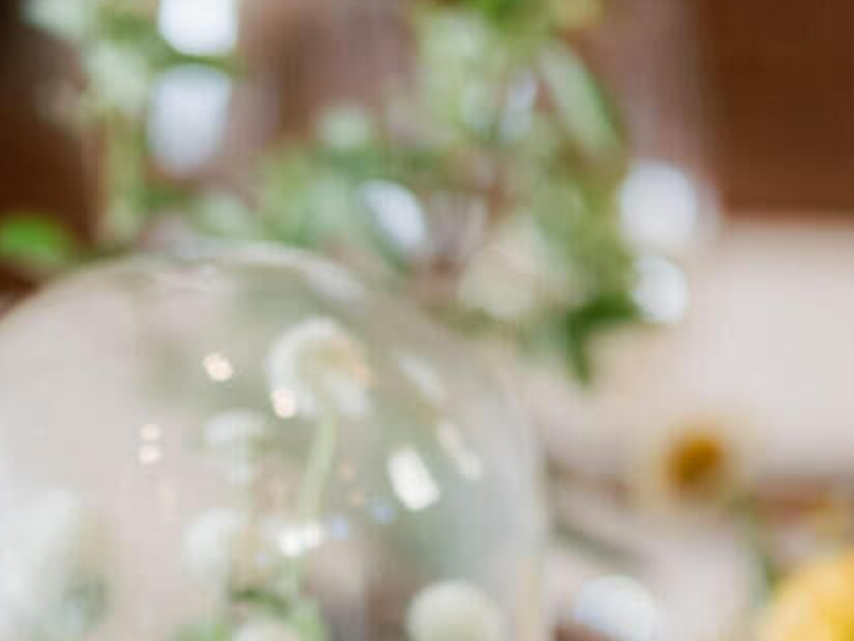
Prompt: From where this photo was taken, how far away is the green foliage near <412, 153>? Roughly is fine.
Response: 120cm

